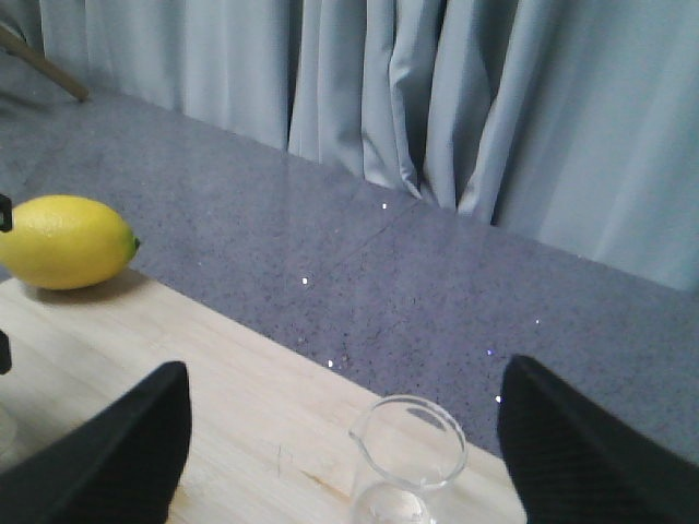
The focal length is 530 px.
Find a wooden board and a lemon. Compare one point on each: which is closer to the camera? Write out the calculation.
Wooden board: at (273, 453), depth: about 29.1 cm
Lemon: at (69, 242), depth: about 35.5 cm
Depths: 29.1 < 35.5
Closer: wooden board
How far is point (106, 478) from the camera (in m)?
0.076
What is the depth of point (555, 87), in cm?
54.9
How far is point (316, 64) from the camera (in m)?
0.636
